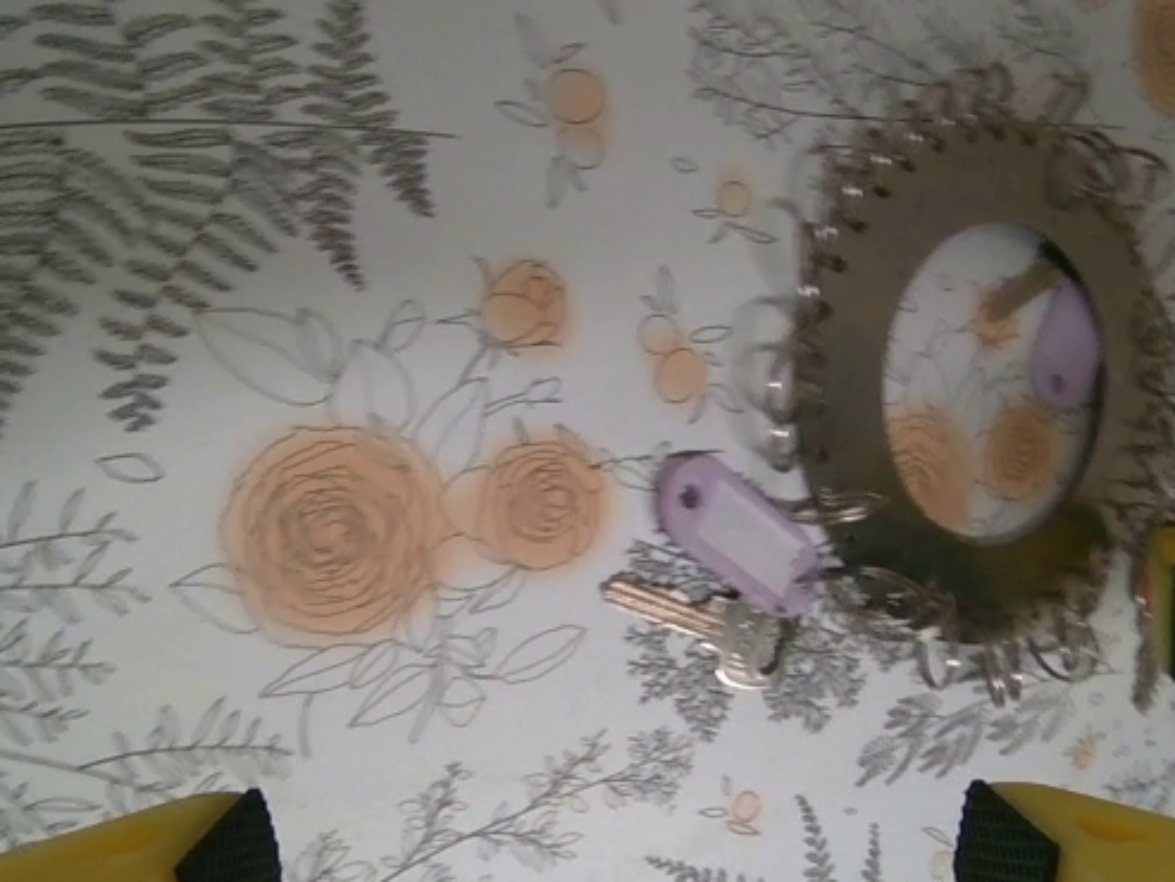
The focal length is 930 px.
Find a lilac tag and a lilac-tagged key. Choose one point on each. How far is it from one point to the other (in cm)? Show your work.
Lilac tag: pixel (1071, 351), depth ≈ 26.7 cm
Lilac-tagged key: pixel (716, 513), depth ≈ 20.9 cm
Offset across the image ≈ 12.0 cm
Depth offset = 26.7 − 20.9 = 5.8 cm
Total distance = √(offset across the image² + depth offset²) = √(12.0² + 5.8²) = 13.3 cm
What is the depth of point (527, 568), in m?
0.188
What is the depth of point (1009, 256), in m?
0.253
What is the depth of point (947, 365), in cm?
24.3
